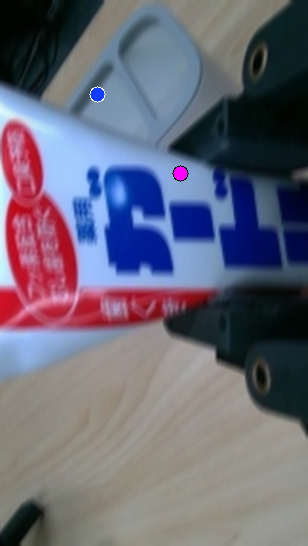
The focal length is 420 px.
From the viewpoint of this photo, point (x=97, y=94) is 9.8 inches away.
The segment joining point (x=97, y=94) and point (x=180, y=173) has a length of 7.7 inches.
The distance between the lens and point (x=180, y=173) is 3.1 inches.
